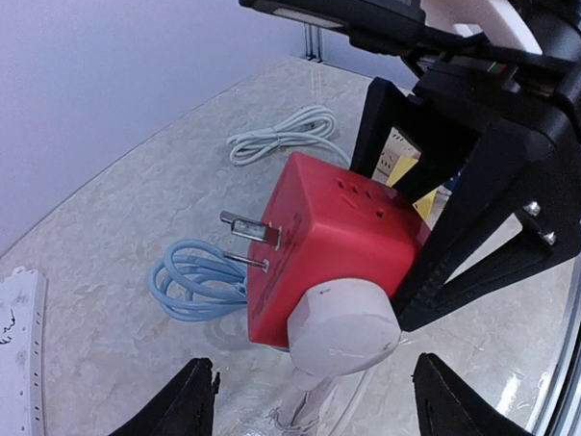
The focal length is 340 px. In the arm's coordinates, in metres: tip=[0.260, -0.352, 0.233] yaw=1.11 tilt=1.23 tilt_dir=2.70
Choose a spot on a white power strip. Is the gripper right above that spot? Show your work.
White power strip: at (22, 291)
Where the gripper would land: (314, 378)
Offset right in the image ~ -0.391 m
Offset up in the image ~ 0.122 m
Image right, in the arm's axes = (cos(yaw), sin(yaw)) = (cos(1.11), sin(1.11)) = (0.445, 0.896)
Image up, in the arm's axes = (-sin(yaw), cos(yaw)) = (-0.896, 0.445)
Move = offset right * image right + offset up * image up = -0.391 * (0.445, 0.896) + 0.122 * (-0.896, 0.445) = (-0.283, -0.296) m
New position = tip + move = (0.260, -0.352) + (-0.283, -0.296) = (-0.023, -0.648) m
Length of the move = sqrt((-0.283)**2 + (-0.296)**2) = 0.410 m
Lined up (within 0.02 m)? 0.410 >= 0.02, so no
